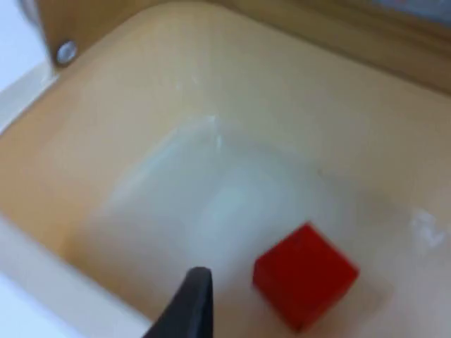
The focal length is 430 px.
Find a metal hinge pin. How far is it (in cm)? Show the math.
Location: (67, 51)
Endpoints: (59, 65), (73, 42)
Span in the image = √((73 - 59)² + (65 - 42)²) = 27 px
Actual span ≈ 1.7 cm
Depth = focal length · actual span / span in the image = 430 · 1.7 / 27 = 27.1 cm
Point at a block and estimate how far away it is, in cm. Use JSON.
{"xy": [304, 274], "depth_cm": 27.7}
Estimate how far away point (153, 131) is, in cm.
38.4
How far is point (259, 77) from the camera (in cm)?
34.9
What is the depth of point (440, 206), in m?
0.344
